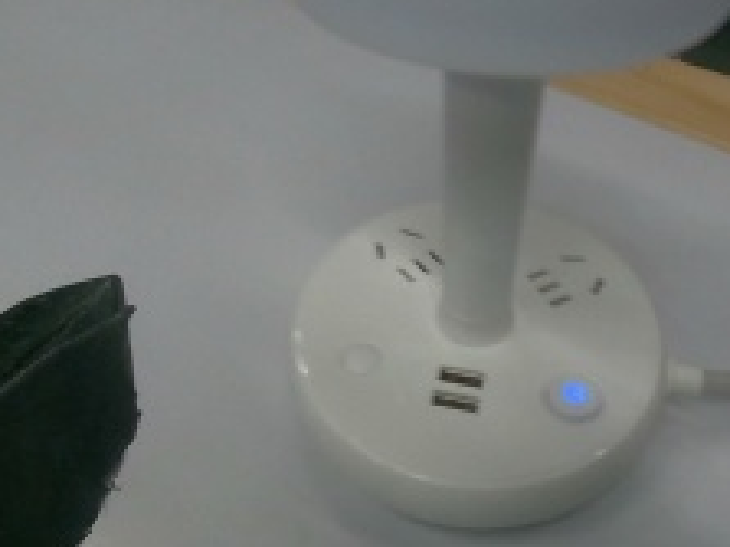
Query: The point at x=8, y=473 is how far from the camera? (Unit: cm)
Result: 6.6 centimeters.
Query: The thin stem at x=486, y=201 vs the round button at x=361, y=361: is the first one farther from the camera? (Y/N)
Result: N.
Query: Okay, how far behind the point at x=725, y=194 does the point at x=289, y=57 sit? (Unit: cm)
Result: 9.0 centimeters.
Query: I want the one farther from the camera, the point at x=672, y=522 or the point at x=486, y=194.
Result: The point at x=672, y=522.
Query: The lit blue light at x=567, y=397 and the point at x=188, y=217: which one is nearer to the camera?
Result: The lit blue light at x=567, y=397.
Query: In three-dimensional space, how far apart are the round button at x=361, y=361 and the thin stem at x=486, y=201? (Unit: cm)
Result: 6.6 centimeters.
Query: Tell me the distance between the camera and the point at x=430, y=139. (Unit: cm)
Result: 33.4 centimeters.
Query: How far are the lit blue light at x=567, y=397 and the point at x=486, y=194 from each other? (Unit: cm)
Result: 6.5 centimeters.
